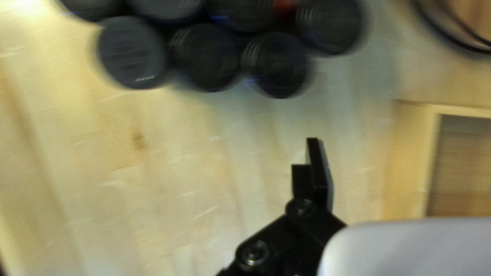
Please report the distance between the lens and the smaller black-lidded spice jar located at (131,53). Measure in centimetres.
18.8

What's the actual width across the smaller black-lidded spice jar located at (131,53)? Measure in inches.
1.6

